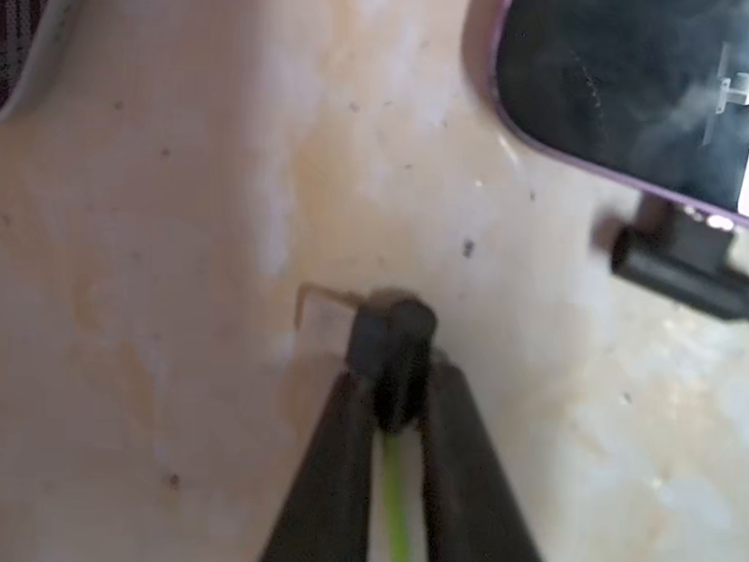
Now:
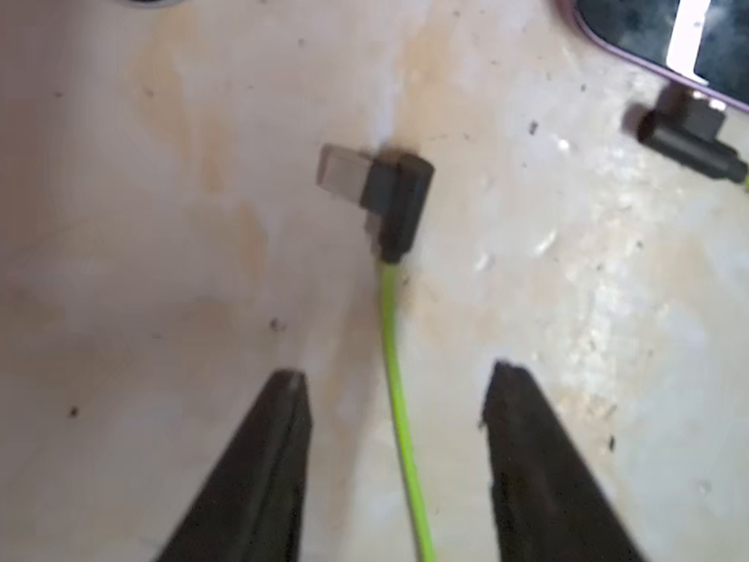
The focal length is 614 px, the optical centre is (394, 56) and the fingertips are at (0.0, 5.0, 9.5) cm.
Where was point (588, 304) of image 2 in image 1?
[559, 469]
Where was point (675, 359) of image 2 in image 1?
[689, 543]
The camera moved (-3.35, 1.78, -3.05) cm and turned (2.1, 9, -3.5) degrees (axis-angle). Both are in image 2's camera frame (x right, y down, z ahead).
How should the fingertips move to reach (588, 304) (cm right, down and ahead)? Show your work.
Same point in image 1: (559, 469)
Lens distortion: small
Corrected for the turn = (559, 469) rotated by (-2.1, -9, 3.5) degrees = (436, 497)
Parallax in y = 497 - 304 = 193 px
Pixels from centre = 497 - 56 = 441 px
Depth = (focal length · move down - pixels from centre · move ahead) / parallax = (614 · 1.78 - 441 · (-3.05)) / 193 = (1092.92 - (-1345.05)) / 193 = 2437.97 / 193 = 12.6 cm
Right of the camera ≈ 4.0 cm
Down from the camera ≈ 4.8 cm
Offset = (right, down, depth) - fingertips = (4.0, 4.8, 12.6) - (0.0, 5.0, 9.5) = (4.0, -0.2, 3.1) cm
Would closing now pinch that exact spot? no
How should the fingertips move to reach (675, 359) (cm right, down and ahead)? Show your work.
Same point in image 1: (689, 543)
Lens distortion: small
Corrected for the turn = (689, 543) rotated by (-2.1, -9, 3.5) degrees = (555, 565)
Parallax in y = 565 - 359 = 206 px
Pixels from centre = 565 - 56 = 509 px
Depth = (focal length · move down - pixels from centre · move ahead) / parallax = (614 · 1.78 - 509 · (-3.05)) / 206 = (1092.92 - (-1552.45)) / 206 = 2645.37 / 206 = 12.8 cm
Right of the camera ≈ 5.9 cm
Down from the camera ≈ 5.9 cm
Offset = (right, down, depth) - fingertips = (5.9, 5.9, 12.8) - (0.0, 5.0, 9.5) = (5.9, 0.9, 3.3) cm
Would closing now pinch that exact spot? no
